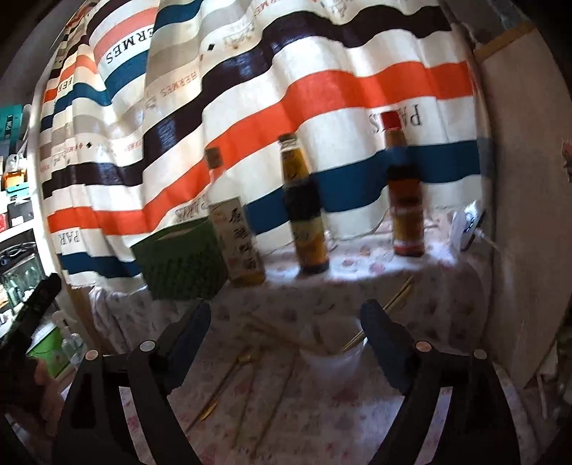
(1) What's the range from the camera to the surface at 262,146?
[1] 35.4 centimetres [2] 22.2 centimetres [3] 56.3 centimetres
Solution: 1
(2) Quick sanity check: the surface at 261,79 more than 20 centimetres out from the camera?
[1] Yes [2] No
Solution: 1
(3) What's the 3D distance the surface at 261,79 to the surface at 171,104?
[1] 19.0 centimetres [2] 5.6 centimetres [3] 10.3 centimetres [4] 3.0 centimetres
Solution: 1
(4) What's the z-distance of the surface at 222,232 from the camera?
[1] 13.3 centimetres [2] 36.6 centimetres [3] 22.1 centimetres [4] 8.0 centimetres
Solution: 2
(5) At what distance from the camera does the surface at 301,378 appear?
[1] 33.0 centimetres [2] 7.2 centimetres [3] 15.4 centimetres [4] 3.4 centimetres
Solution: 1
(6) Compute the depth of the surface at 171,104 in camera coordinates.
[1] 33.4 centimetres [2] 17.3 centimetres
Solution: 1
(7) How far is the surface at 222,232 away from the surface at 358,362?
[1] 110.4 centimetres [2] 57.8 centimetres [3] 15.8 centimetres [4] 30.2 centimetres
Solution: 4
